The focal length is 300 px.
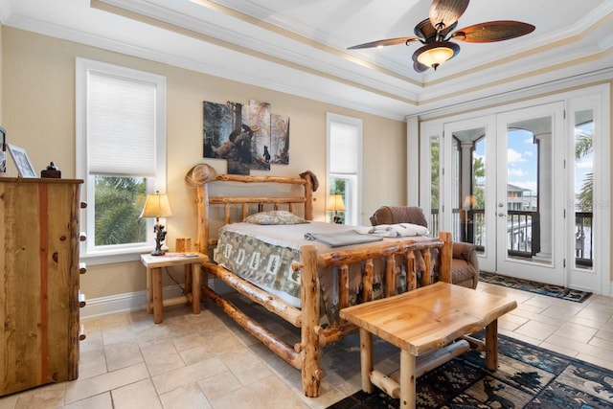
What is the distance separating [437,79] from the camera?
461 cm

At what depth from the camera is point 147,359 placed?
2.26 metres

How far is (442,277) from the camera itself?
265 cm

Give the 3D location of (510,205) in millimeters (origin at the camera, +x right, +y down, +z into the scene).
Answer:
(3117, 15, 4668)

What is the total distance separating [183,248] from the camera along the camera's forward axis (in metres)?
3.34

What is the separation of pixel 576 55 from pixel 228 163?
14.1ft

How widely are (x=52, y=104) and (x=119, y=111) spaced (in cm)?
53

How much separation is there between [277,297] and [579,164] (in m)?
4.39

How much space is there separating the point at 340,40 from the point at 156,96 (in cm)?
218

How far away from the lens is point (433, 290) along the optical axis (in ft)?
7.50

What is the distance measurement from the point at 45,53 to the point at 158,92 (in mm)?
952

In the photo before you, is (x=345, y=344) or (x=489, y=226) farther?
(x=489, y=226)

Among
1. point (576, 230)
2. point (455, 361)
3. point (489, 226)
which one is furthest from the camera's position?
point (489, 226)

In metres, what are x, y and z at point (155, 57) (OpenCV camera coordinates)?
(-1.63, -1.58, 3.29)

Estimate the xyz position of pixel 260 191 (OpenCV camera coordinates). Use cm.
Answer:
(-62, -18, 407)

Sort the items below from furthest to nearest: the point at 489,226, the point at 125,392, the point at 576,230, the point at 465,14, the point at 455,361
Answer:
the point at 489,226
the point at 576,230
the point at 465,14
the point at 455,361
the point at 125,392

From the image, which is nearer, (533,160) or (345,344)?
(345,344)

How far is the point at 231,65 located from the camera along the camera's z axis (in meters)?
3.62

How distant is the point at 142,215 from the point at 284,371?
200 centimetres

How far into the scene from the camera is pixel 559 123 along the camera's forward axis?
13.6 feet

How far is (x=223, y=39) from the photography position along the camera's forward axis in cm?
314

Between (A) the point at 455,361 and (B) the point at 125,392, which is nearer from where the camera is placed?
(B) the point at 125,392

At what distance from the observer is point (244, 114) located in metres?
3.91
